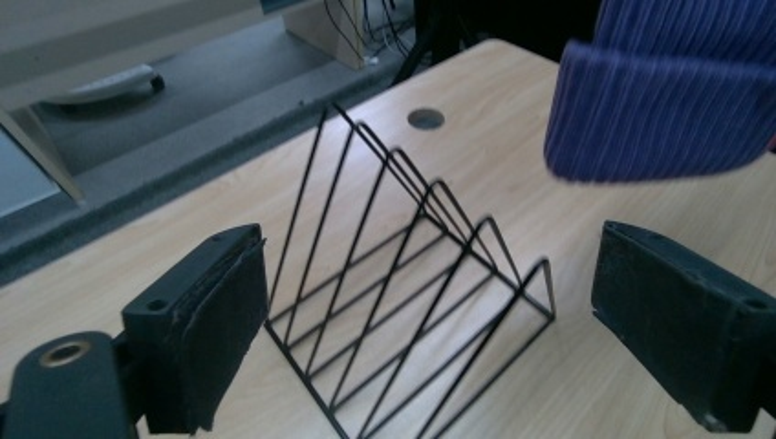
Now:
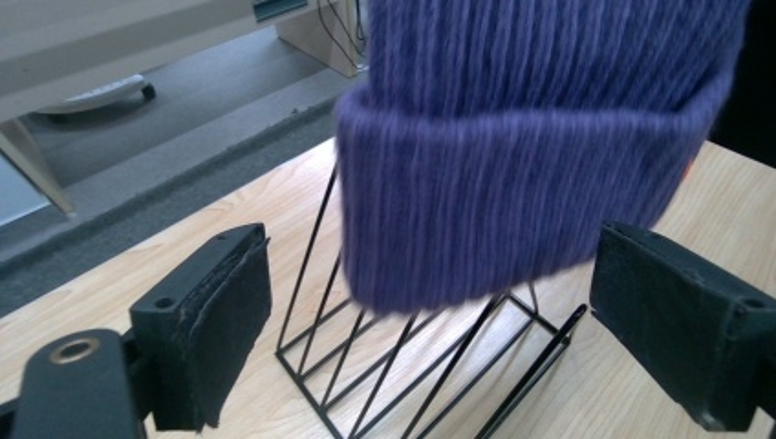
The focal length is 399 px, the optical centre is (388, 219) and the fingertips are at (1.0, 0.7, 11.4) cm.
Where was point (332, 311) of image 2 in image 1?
[309, 293]
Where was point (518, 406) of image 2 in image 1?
[499, 380]
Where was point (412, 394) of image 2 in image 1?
[393, 367]
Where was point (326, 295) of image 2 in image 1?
[304, 278]
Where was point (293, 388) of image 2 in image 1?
[280, 357]
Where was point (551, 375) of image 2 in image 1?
[534, 350]
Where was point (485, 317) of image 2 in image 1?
[469, 293]
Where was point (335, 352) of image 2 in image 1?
[319, 326]
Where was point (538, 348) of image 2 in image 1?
[522, 325]
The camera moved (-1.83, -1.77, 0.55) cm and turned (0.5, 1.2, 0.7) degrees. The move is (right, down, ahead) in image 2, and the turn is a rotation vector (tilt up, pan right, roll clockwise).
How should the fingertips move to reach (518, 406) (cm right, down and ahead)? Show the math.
Same point in image 1: (499, 380)
Lens distortion: small
Corrected for the turn = (499, 380) rotated by (-0.5, -1.2, -0.7) degrees = (492, 382)
Disparity in x = 492 − 518 = -26 px
Pixels from centre = 492 − 388 = 104 px
Depth = (focal length × move right − pixels from centre × move ahead) ÷ disparity = (399 × (-1.83) − 104 × 0.55) ÷ (-26) = (-730.17 − 57.2) ÷ (-26) = -787.37 ÷ (-26) = 30.3 cm
Right of the camera ≈ 10.0 cm
Down from the camera ≈ 14.4 cm
From the fingertips = (right, down, depth) − fingertips = (10.0, 14.4, 30.3) − (1.0, 0.7, 11.4) = (9.0, 13.7, 18.9) cm
Between the fingers? no
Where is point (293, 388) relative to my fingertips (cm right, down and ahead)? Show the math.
Same point in image 1: (280, 357)
Lens distortion: small
Corrected for the turn = (280, 357) rotated by (-0.5, -1.2, -0.7) degrees = (272, 363)
Disparity in y = 363 − 388 = -25 px
Pixels from centre = 363 − 219 = 144 px
Depth = (focal length × move down − pixels from centre × move ahead) ÷ disparity = (399 × (-1.77) − 144 × 0.55) ÷ (-25) = (-706.23 − 79.2) ÷ (-25) = -785.43 ÷ (-25) = 31.4 cm
Right of the camera = (x − centre x) × depth ÷ focal length = (293 − 388) × 31.4 ÷ 399 = -7.5 cm
Down from the camera = (y − centre y) × depth ÷ focal length = (388 − 219) × 31.4 ÷ 399 = 13.3 cm
From the fingertips = (right, down, depth) − fingertips = (-7.5, 13.3, 31.4) − (1.0, 0.7, 11.4) = (-8.5, 12.6, 20.0) cm
Between the fingers? no
